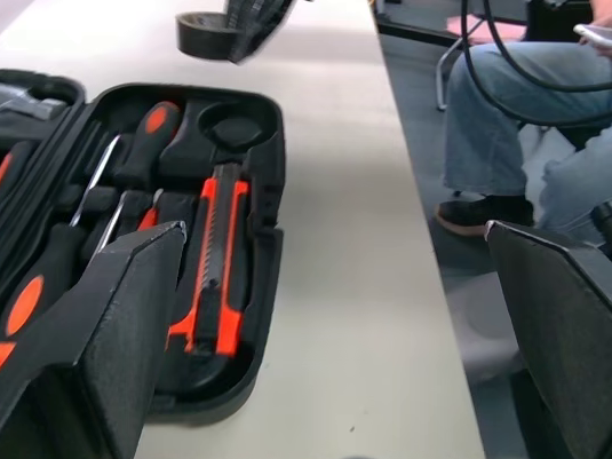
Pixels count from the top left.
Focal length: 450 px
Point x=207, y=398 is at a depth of 7.8 inches.
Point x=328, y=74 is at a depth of 16.8 inches.
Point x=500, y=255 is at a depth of 3.9 inches.
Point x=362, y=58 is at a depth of 17.9 inches.
